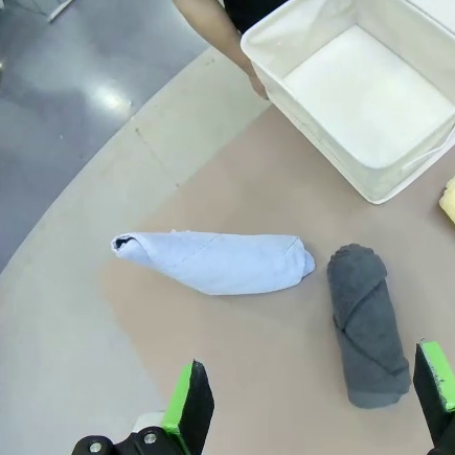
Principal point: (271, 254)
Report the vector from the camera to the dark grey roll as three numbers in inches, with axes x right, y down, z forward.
(5.1, 5.4, 17.4)
